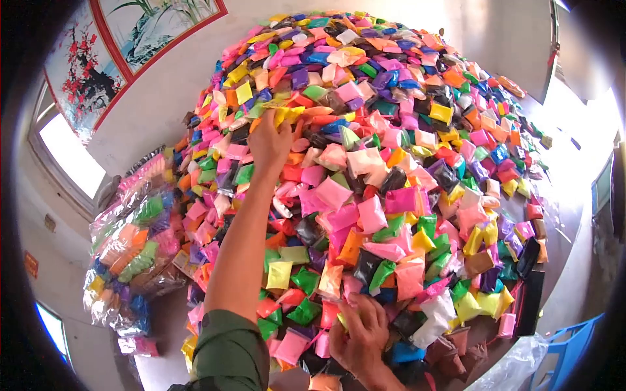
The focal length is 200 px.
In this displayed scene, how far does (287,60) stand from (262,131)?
290mm

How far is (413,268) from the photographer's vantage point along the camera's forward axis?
0.287 m

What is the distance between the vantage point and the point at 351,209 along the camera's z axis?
36.0cm

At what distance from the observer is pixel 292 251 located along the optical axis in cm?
41.4

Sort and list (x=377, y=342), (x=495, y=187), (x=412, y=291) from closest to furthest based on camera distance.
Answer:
(x=377, y=342), (x=412, y=291), (x=495, y=187)

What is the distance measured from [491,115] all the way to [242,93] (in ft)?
2.481

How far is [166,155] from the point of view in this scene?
66.9cm

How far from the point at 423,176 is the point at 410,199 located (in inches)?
4.18

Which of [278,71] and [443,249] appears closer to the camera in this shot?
[443,249]

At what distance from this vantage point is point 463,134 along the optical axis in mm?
465

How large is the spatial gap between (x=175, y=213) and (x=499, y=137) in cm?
104.8

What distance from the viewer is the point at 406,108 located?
0.483 meters

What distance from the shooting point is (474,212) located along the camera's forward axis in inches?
12.59

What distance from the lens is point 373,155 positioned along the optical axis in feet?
1.202

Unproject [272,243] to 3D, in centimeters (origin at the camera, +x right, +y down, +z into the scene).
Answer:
(-11.0, 11.2, 42.1)

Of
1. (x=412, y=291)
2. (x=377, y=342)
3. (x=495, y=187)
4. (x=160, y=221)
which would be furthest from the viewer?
(x=160, y=221)

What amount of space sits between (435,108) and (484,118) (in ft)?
0.570

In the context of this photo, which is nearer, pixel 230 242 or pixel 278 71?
pixel 230 242

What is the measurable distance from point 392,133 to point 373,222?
0.746ft

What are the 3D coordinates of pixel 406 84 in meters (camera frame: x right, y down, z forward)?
(0.226, -0.292, 0.452)

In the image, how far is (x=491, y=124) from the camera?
40.9 cm

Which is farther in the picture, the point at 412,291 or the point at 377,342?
the point at 412,291

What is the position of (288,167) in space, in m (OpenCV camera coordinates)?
(-0.073, -0.053, 0.423)
